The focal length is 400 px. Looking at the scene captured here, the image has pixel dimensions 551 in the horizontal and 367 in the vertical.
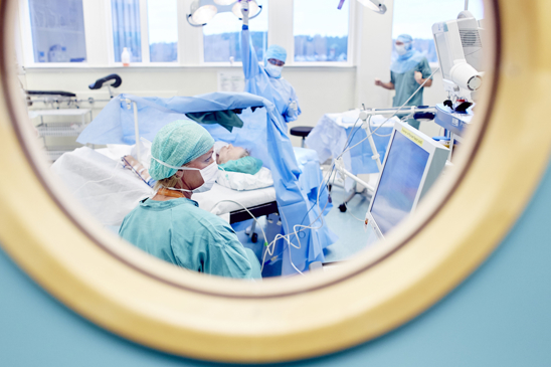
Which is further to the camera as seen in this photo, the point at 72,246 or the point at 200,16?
the point at 200,16

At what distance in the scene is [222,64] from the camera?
455cm

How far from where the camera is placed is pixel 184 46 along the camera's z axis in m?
4.50

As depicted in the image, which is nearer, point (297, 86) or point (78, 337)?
point (78, 337)

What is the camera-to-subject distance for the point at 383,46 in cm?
448

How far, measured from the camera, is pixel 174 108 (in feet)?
6.49

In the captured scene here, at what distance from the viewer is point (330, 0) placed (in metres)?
4.62

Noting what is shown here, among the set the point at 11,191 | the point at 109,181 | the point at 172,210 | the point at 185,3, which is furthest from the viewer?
the point at 185,3

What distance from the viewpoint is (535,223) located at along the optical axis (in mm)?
599

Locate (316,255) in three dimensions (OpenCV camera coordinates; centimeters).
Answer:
(23, 41, 228)

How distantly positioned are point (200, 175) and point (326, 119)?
220cm

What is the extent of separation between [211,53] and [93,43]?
1342mm

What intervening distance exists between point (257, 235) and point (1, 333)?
91.0 inches

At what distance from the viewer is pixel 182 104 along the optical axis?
196 cm

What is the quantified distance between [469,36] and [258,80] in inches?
53.4

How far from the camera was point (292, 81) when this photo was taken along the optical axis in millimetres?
4696

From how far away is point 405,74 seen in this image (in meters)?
3.96

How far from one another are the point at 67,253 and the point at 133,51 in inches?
182

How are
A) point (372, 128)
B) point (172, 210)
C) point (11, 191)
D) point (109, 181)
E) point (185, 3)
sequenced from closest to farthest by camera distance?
point (11, 191) → point (172, 210) → point (109, 181) → point (372, 128) → point (185, 3)

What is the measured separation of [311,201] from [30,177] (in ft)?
6.82

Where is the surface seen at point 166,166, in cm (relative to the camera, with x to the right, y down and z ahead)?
(-39, -6, 140)

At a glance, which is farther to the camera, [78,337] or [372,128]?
[372,128]

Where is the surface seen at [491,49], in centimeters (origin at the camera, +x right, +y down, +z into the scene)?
(31, -19, 58)
